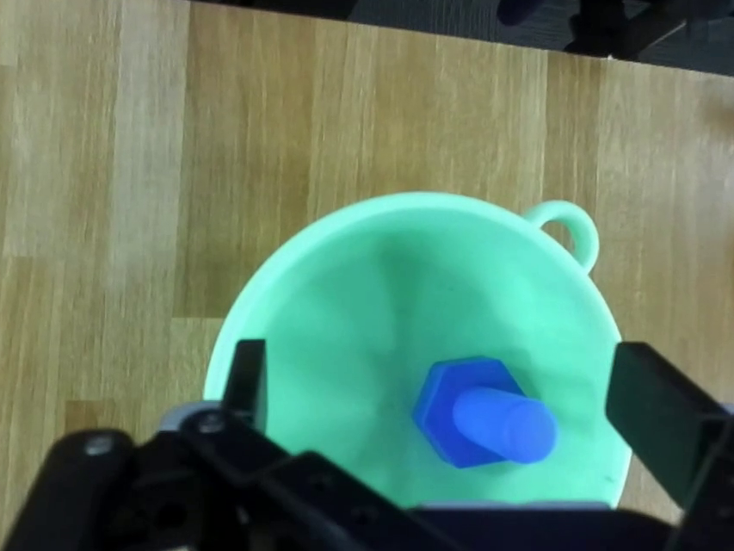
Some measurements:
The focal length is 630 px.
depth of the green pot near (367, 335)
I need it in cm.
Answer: 27 centimeters
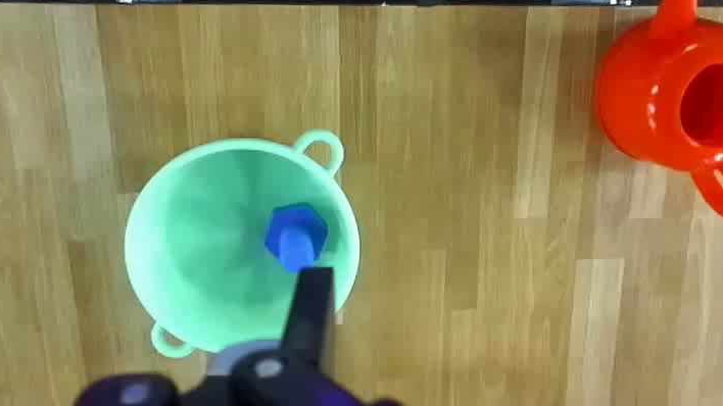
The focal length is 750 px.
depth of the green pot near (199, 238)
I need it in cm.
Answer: 57 centimeters
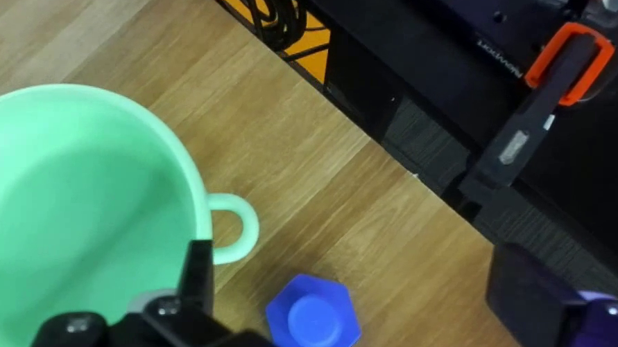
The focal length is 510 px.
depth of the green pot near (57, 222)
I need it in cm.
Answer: 28 centimeters
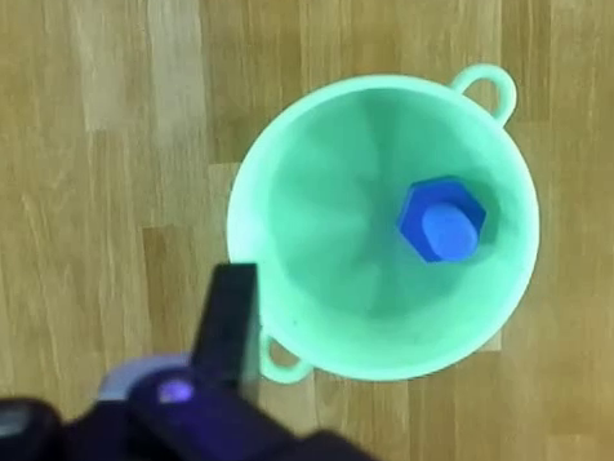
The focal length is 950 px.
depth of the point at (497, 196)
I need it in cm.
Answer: 49 centimeters
